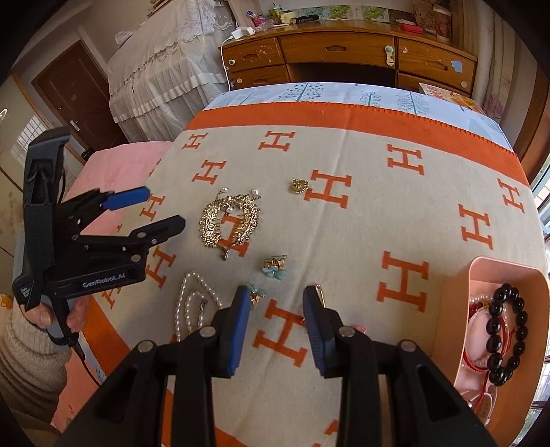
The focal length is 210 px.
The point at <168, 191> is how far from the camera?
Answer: 29.7 centimeters.
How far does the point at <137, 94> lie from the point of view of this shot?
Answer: 106.9 centimeters.
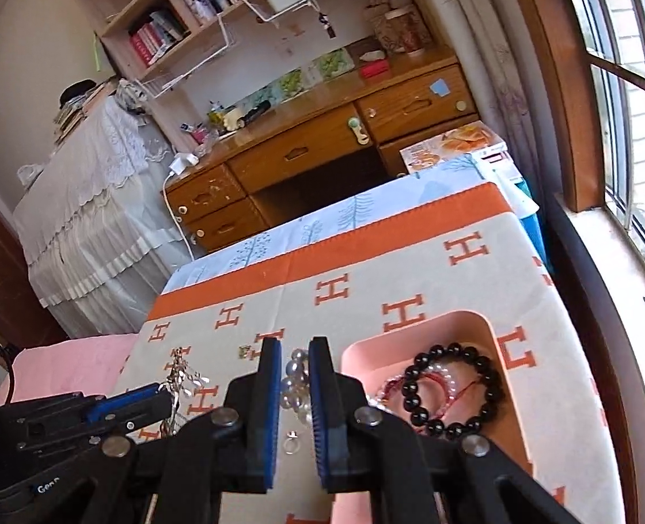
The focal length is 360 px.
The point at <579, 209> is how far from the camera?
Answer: 75.1 centimeters.
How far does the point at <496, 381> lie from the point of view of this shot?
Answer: 24.4 centimeters.
